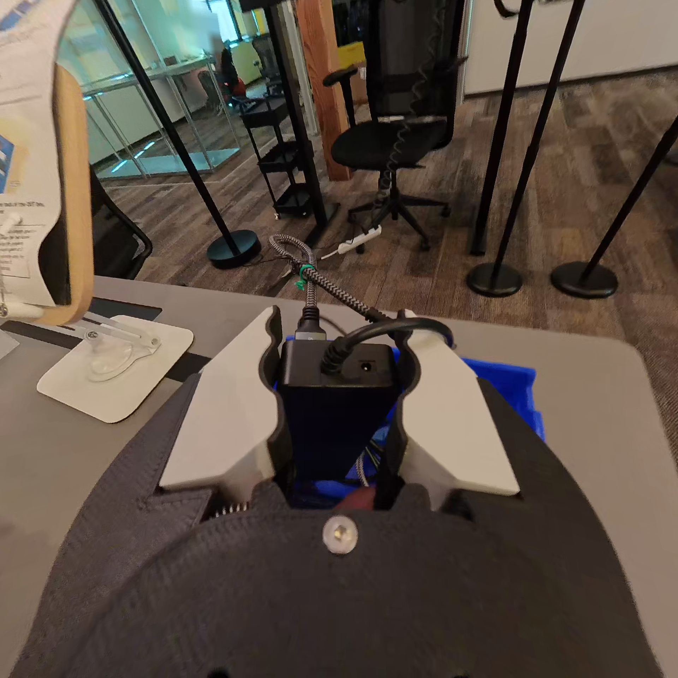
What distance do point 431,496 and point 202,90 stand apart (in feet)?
22.330

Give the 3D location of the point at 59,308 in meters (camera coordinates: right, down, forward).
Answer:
(-0.269, -0.029, 0.274)

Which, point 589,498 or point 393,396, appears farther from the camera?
point 589,498

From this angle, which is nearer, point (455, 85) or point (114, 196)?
point (455, 85)

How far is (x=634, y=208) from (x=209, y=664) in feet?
7.735

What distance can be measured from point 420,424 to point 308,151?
1991 millimetres

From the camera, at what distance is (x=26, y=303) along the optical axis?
0.273 m

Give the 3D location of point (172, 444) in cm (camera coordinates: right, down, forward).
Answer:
(-4.0, 2.6, 6.9)

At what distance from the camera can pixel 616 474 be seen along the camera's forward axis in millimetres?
244

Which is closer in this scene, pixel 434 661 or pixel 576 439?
pixel 434 661

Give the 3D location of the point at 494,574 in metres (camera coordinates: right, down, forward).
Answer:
(0.025, 0.037, 0.045)

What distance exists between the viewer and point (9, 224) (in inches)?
10.54

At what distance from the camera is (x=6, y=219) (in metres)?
0.280

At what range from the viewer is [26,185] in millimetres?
266

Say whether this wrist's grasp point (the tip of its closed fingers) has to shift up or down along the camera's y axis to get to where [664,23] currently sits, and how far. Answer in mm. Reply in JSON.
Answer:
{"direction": "up", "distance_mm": 2702}

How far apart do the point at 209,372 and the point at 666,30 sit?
4613mm

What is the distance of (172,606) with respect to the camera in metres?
0.042

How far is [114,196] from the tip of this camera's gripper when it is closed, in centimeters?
464.6

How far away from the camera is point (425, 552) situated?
47 mm

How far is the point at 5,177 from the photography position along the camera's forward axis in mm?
274

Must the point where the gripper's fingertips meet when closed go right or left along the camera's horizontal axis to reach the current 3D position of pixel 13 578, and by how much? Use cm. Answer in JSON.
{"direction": "left", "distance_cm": 32.5}

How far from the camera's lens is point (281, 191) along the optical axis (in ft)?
8.644

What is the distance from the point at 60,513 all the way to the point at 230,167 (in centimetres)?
385.5

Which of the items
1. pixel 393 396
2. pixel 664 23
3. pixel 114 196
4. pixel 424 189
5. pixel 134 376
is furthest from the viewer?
pixel 114 196

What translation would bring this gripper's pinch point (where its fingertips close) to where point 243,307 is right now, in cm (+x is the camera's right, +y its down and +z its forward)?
(-16.4, -3.9, 33.6)

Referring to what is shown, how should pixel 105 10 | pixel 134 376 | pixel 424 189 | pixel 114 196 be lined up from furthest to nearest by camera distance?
1. pixel 114 196
2. pixel 424 189
3. pixel 105 10
4. pixel 134 376

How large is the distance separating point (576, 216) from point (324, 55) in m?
1.886
